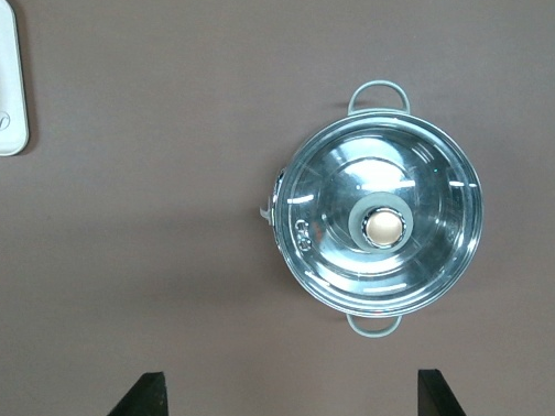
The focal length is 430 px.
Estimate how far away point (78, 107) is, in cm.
60.4
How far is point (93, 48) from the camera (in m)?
0.590
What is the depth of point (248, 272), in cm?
64.5
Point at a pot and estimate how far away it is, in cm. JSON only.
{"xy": [373, 212], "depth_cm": 44.7}
